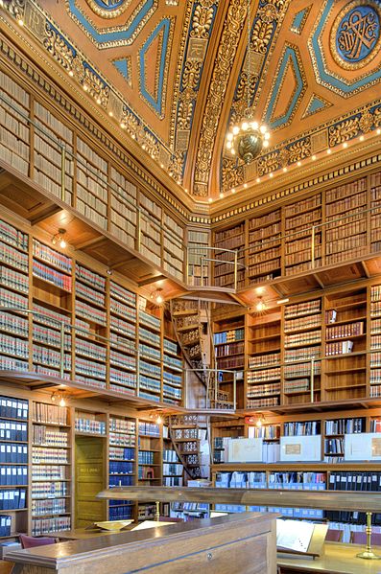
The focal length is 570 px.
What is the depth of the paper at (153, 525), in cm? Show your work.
Endpoints: (131, 529), (176, 523)
True size ≈ 31.5 cm
Apparent size = √((176 − 131)² + (529 − 523)²) = 45 px
Depth = focal length × true size / apparent size = 570 × 31.5 / 45 = 399.0 cm
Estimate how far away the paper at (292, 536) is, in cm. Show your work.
Endpoints: (276, 535), (312, 535)
True size ≈ 20.9 cm
Apparent size = 312 − 276 = 36 px
Depth = focal length × true size / apparent size = 570 × 20.9 / 36 = 330.9 cm
